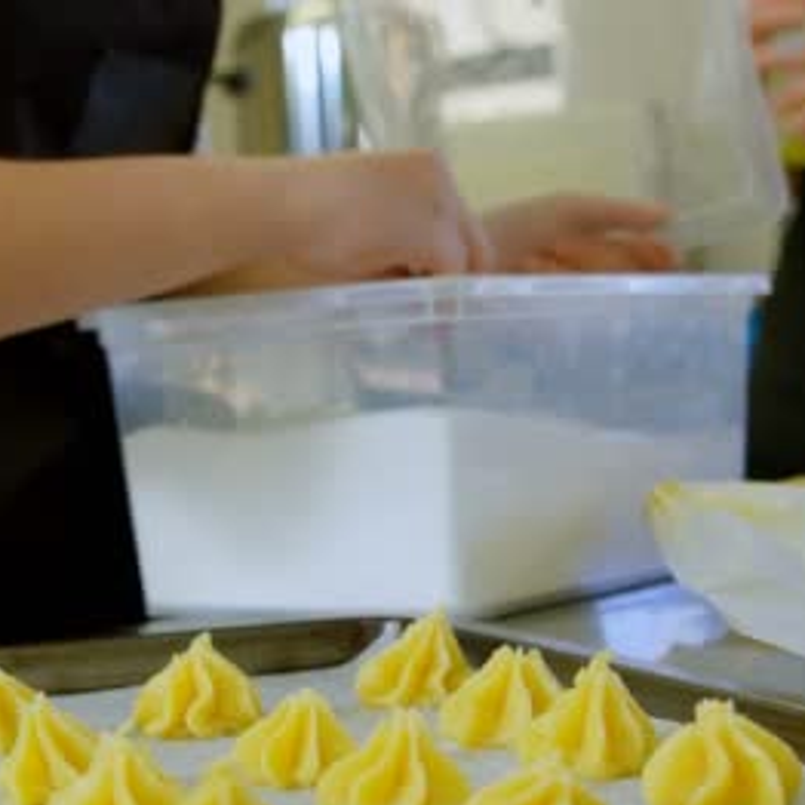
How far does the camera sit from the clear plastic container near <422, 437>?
142 centimeters.
